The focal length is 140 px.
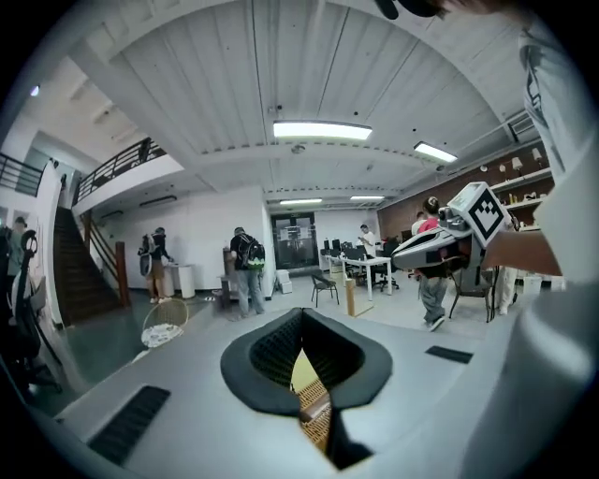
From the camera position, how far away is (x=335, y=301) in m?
2.513

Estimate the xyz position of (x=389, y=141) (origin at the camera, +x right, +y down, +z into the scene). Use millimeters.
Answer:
(1589, -1654, 1911)

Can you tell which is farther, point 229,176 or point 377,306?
point 229,176

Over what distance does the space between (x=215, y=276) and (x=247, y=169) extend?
7.809ft

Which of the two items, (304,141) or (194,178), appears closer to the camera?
(304,141)

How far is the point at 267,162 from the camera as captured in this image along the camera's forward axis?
243.7 centimetres

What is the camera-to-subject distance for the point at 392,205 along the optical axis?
4528 mm

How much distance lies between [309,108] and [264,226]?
2468mm

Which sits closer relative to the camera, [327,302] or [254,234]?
[327,302]

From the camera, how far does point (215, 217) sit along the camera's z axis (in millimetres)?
2936

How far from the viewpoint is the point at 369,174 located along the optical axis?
312.8cm

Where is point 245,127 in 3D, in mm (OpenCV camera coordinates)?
(-710, -1485, 1564)

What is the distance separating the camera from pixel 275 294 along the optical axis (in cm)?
333.9

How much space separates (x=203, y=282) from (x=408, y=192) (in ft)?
20.490

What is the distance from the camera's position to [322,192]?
155.73 inches

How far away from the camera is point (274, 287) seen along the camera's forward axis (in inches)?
151.05

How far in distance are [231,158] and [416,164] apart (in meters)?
3.568
